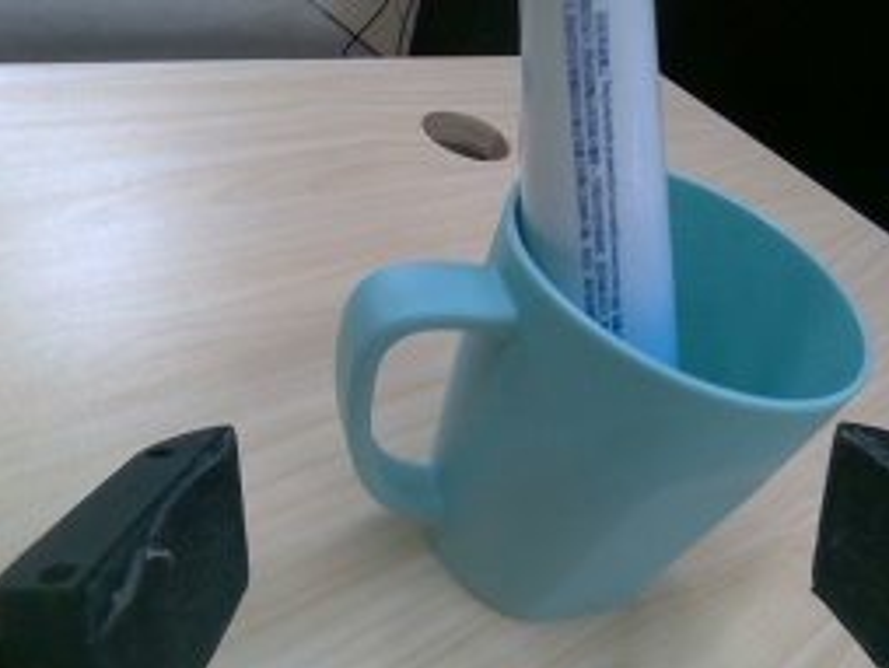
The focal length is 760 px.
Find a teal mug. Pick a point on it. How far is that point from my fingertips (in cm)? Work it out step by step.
Where the fingertips would meet: at (527, 463), depth ≈ 11.2 cm
Teal mug: at (603, 449), depth ≈ 15.3 cm
Ahead = object depth − fingertip depth = 15.3 − 11.2 = 4.1 cm
Right of the fingertips ≈ 1.9 cm
Down from the fingertips ≈ 0.0 cm
Straight-line distance = √(ahead² + right² + down²) = √(4.1² + 1.9² + 0.0²) = 4.5 cm
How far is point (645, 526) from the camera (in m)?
0.170
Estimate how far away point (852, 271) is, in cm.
44.2
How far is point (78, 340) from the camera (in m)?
0.231
